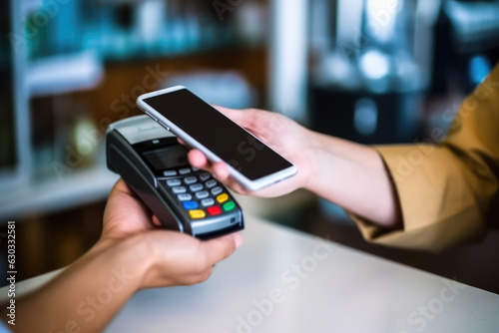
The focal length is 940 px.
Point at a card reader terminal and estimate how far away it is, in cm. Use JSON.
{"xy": [170, 179], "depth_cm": 84.1}
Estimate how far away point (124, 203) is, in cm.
85.1
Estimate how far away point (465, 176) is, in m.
1.069
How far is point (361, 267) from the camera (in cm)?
93.3
